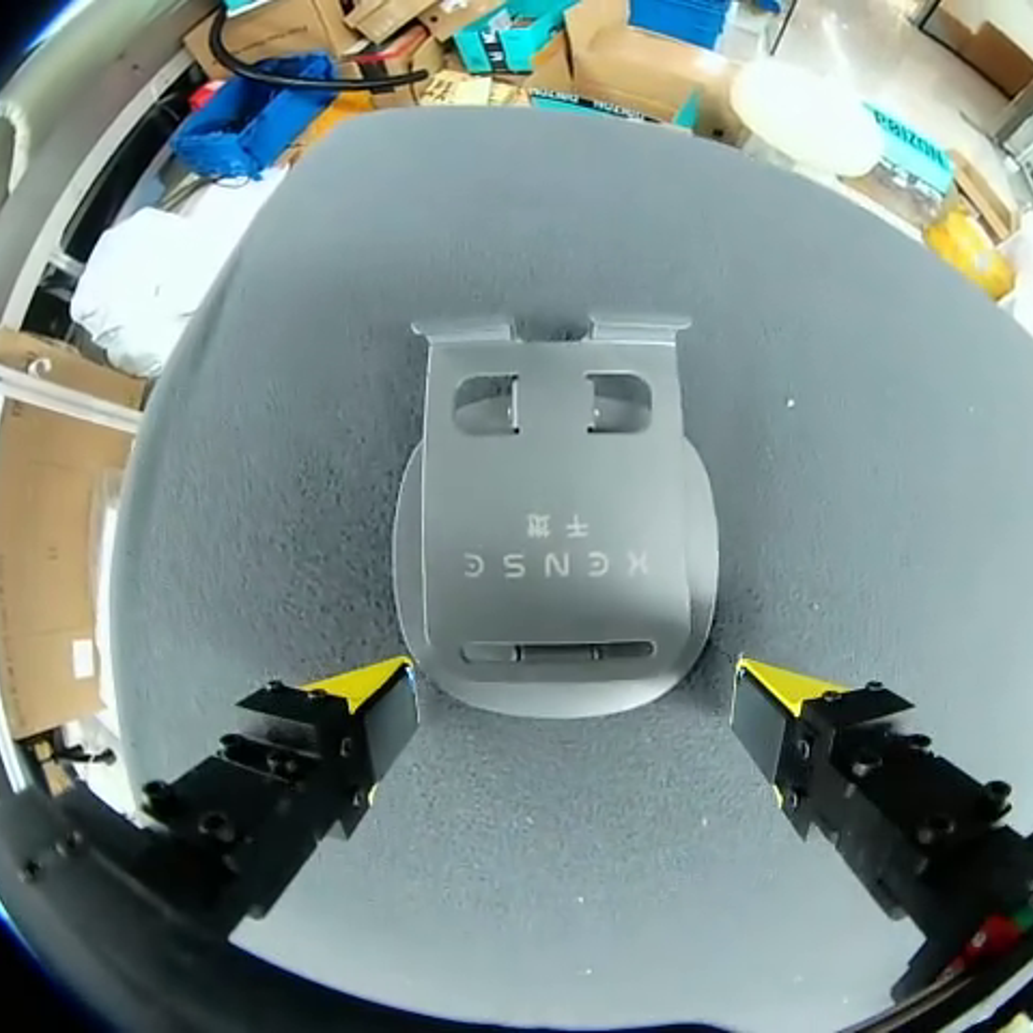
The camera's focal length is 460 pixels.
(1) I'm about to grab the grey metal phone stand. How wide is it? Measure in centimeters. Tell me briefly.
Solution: The grey metal phone stand: about 8.3 cm.
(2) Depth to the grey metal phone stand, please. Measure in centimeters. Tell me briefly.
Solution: Around 9.6 cm.
